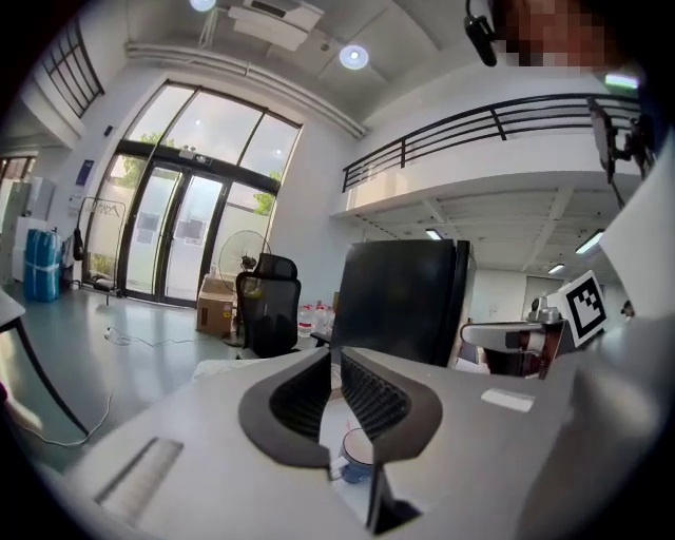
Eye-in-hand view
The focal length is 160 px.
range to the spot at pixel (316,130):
291.3 cm.
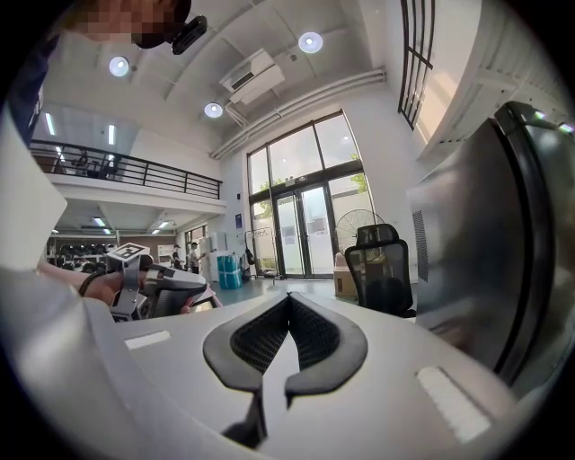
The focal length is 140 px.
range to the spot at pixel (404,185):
208.2 cm.
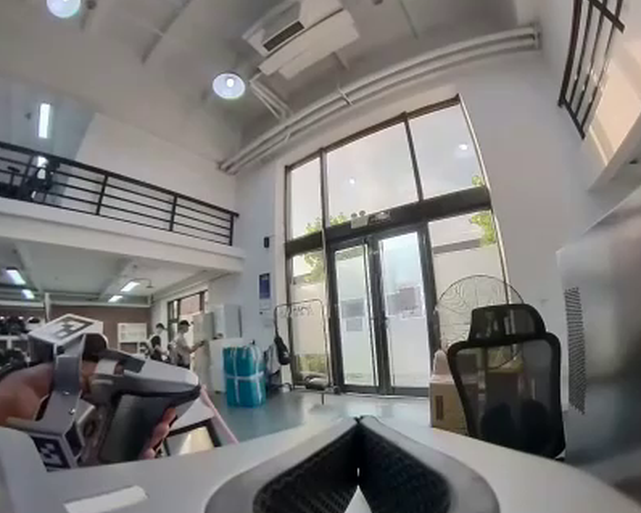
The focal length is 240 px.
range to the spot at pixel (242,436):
207.1 cm.
